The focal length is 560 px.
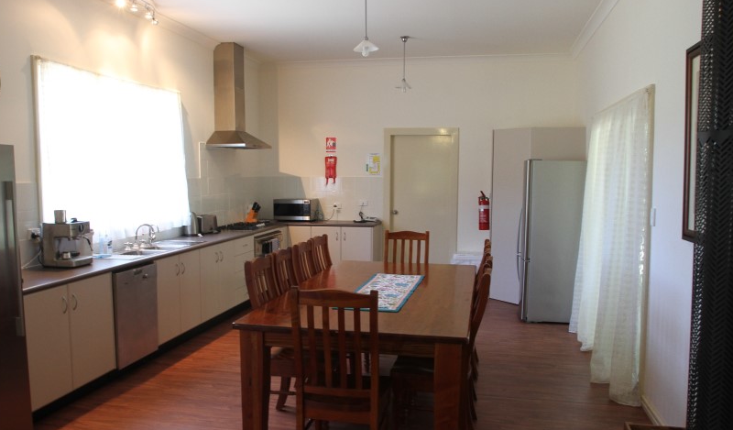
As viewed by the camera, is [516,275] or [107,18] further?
[516,275]

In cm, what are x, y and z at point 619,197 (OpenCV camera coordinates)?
(175, -12, 400)

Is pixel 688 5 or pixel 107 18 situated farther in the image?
pixel 107 18

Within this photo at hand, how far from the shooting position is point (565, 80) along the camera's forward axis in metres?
6.85

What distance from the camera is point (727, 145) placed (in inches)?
56.4

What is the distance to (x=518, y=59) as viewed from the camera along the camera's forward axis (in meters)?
6.94

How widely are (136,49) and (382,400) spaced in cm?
380

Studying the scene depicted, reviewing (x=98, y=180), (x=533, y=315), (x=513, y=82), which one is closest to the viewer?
(x=98, y=180)

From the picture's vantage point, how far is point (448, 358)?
261cm

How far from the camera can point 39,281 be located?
323 centimetres

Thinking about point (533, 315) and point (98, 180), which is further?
point (533, 315)

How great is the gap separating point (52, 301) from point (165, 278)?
1.23m

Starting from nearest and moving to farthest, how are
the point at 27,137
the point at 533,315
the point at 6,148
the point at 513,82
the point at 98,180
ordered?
the point at 6,148
the point at 27,137
the point at 98,180
the point at 533,315
the point at 513,82

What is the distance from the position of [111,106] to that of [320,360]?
2858 millimetres

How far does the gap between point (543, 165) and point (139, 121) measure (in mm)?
3816

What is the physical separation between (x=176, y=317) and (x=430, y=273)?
7.11 ft

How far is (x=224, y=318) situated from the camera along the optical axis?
5699mm

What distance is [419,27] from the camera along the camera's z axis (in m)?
5.62

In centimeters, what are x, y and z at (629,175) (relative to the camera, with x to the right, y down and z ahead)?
(172, -26, 378)

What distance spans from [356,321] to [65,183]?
8.90ft

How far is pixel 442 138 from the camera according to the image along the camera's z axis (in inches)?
282

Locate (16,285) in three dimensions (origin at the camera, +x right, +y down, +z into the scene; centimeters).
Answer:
(-186, 37, 288)

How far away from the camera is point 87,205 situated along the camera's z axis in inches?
166
